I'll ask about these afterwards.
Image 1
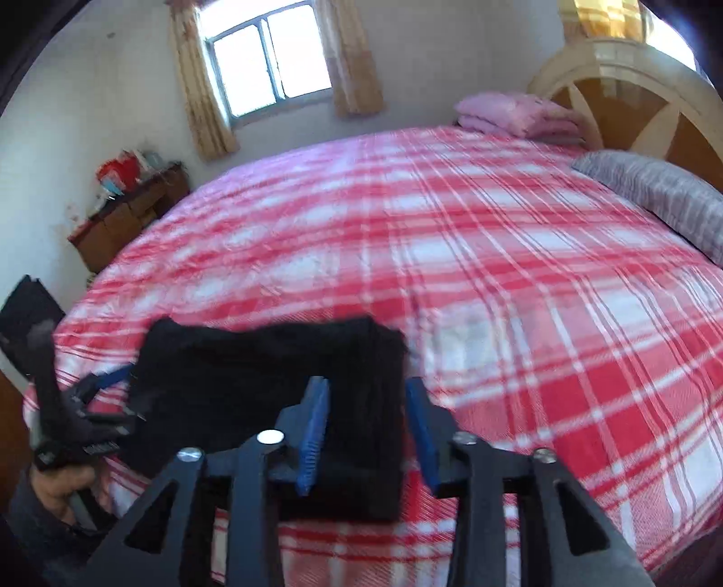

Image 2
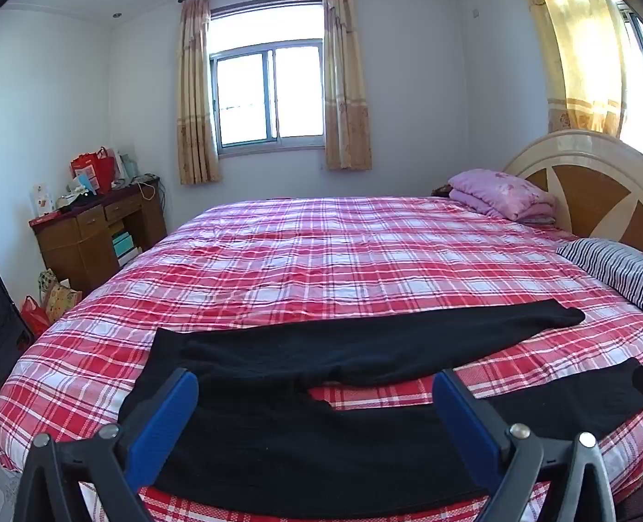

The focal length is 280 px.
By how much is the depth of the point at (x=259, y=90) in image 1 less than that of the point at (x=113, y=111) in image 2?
26.9 centimeters

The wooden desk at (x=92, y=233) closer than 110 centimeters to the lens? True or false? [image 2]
false

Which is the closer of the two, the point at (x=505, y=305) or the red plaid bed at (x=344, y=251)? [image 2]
the point at (x=505, y=305)

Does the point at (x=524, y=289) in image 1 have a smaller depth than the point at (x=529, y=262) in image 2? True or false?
true

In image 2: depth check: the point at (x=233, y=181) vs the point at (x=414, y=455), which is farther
the point at (x=233, y=181)

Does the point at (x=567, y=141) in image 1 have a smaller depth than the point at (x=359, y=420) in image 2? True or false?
false

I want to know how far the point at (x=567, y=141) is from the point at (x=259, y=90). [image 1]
approx. 227.5 centimeters

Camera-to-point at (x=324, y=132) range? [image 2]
approx. 210.7 centimeters

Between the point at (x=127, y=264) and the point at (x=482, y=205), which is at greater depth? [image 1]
the point at (x=127, y=264)

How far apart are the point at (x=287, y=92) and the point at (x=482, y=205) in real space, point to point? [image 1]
approx. 223.9 centimeters

